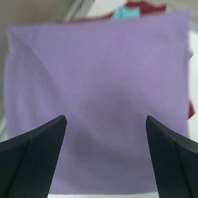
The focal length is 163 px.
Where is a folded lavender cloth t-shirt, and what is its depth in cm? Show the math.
Location: (99, 70)
Endpoints: (6, 114), (188, 102)
Span in pixels = sqrt((188 - 6)^2 + (114 - 102)^2) = 182 px
Real span ≈ 21.9 cm
Distance = focal length * real span / span in pixels = 163 * 21.9 / 182 = 19.6 cm
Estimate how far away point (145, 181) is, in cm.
18.8
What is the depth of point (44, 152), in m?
0.104
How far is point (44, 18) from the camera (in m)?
0.328
